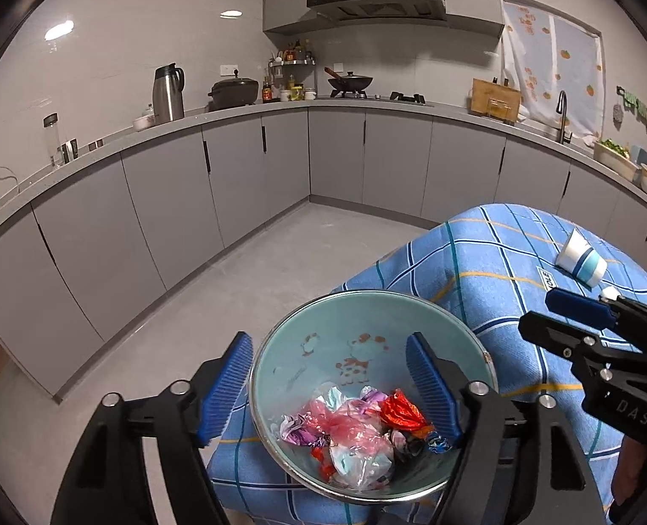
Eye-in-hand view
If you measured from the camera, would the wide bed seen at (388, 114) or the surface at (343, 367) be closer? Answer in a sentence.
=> The camera can't see the wide bed from here.
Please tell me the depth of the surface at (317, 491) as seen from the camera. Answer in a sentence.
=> In this image, the depth of the surface at (317, 491) is roughly 12.6 cm.
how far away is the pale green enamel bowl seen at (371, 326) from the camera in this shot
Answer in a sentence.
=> The distance between the lens and the pale green enamel bowl seen at (371, 326) is 31.3 cm.
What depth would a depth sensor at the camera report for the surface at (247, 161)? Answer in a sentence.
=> The surface at (247, 161) is at a depth of 126.6 cm.
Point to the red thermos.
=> I can't find the red thermos in this picture.
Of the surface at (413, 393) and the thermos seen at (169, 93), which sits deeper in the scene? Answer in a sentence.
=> Between the surface at (413, 393) and the thermos seen at (169, 93), the greater distance from the camera belongs to the thermos seen at (169, 93).
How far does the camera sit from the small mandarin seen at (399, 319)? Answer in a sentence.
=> I can't see the small mandarin here.
